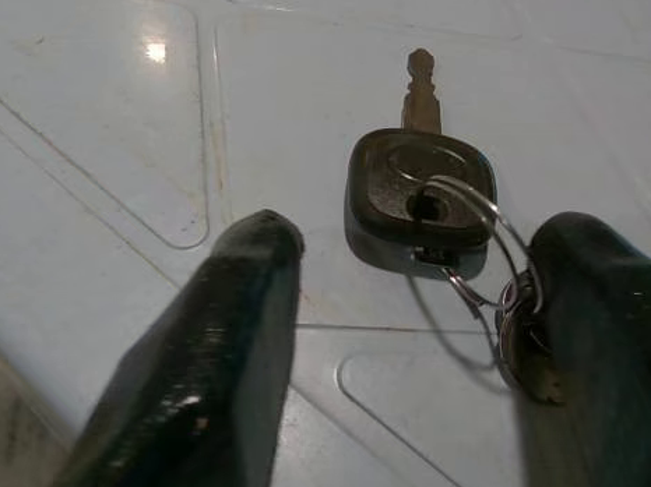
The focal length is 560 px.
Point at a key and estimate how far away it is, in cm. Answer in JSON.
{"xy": [398, 229], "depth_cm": 11.3}
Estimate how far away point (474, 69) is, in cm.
16.9
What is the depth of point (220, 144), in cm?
13.0
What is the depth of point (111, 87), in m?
0.136
